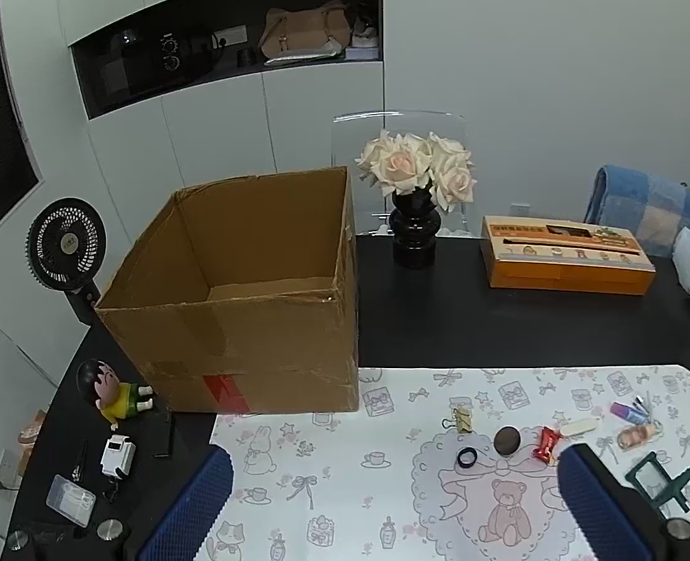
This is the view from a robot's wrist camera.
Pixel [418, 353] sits 564 millimetres from the camera.
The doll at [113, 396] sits 492 millimetres from the camera.
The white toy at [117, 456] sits 446 millimetres from the camera.
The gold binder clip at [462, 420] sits 461 millimetres from the camera.
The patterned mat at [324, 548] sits 365 millimetres from the camera.
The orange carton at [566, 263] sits 593 millimetres from the camera.
